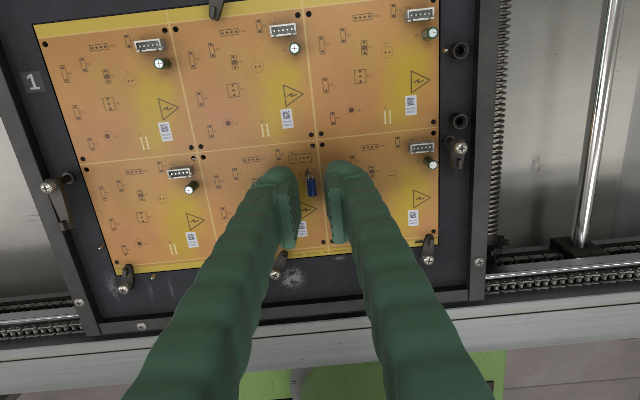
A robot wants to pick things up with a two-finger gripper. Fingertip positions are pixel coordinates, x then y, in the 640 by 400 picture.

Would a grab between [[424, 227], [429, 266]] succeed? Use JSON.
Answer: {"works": true}

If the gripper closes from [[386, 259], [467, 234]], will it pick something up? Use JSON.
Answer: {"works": false, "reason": "blocked"}

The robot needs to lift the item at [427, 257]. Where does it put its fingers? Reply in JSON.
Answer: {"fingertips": [[427, 212], [427, 280]]}

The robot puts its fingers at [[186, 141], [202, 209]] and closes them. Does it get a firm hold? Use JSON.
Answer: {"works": true}

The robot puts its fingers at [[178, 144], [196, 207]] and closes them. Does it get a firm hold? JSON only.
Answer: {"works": true}

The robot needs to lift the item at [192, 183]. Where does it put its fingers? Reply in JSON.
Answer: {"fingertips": [[158, 152], [207, 202]]}

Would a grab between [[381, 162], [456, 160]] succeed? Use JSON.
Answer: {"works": false, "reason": "blocked"}

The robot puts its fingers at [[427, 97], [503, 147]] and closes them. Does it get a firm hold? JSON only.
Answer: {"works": false, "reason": "slips"}

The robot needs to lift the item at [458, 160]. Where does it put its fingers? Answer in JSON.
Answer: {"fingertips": [[423, 174], [479, 120]]}

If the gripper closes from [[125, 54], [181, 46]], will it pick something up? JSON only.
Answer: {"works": true}

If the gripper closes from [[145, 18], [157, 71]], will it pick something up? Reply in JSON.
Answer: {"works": false, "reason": "blocked"}

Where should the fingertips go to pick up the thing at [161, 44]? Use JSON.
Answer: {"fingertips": [[118, 64], [187, 26]]}

